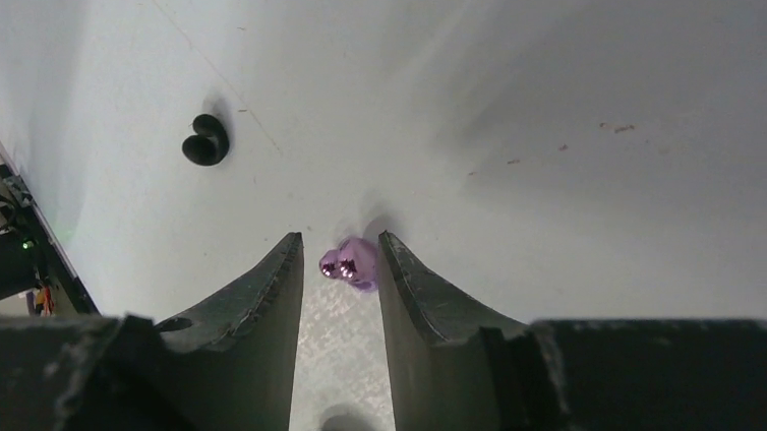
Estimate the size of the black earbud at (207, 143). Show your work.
True span ~ 2.5 cm
Opposite edges: (197, 164), (219, 120)
Apparent span = sqrt((219 - 197)**2 + (164 - 120)**2) = 49 px
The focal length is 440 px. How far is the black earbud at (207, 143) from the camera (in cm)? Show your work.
Distance from the camera = focal length * true span / apparent span = 440 * 2.5 / 49 = 22.4 cm
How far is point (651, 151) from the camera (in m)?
0.117
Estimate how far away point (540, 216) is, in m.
0.139
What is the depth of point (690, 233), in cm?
11.7
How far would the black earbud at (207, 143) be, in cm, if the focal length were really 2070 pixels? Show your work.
Distance from the camera = focal length * true span / apparent span = 2070 * 2.5 / 49 = 105.6 cm
